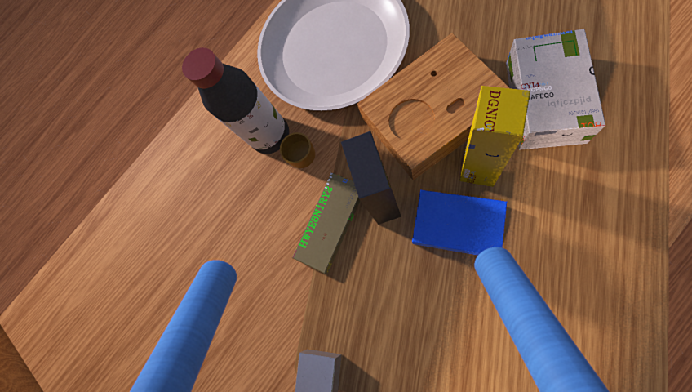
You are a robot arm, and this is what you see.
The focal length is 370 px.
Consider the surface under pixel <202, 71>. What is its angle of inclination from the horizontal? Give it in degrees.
1

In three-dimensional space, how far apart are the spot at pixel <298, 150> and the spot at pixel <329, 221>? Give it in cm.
9.2

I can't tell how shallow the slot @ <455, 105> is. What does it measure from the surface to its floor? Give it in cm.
0.5

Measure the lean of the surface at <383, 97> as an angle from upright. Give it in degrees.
90

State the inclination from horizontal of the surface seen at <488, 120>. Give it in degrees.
0

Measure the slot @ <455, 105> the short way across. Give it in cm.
1.0

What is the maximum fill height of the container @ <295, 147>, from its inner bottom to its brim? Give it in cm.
1.7

